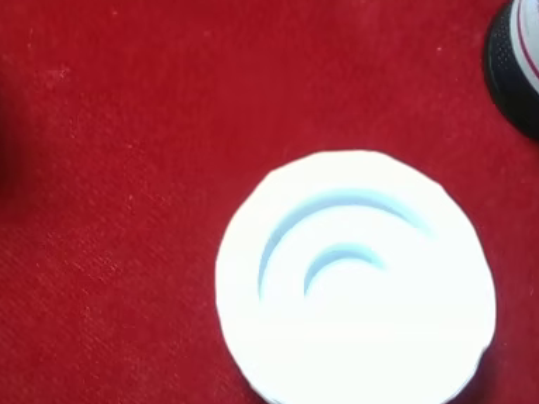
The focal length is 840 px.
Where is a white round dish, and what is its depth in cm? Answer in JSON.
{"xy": [353, 289], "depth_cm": 33.2}
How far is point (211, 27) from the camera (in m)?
0.375
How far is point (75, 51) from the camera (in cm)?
36.9
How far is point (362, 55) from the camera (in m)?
0.376
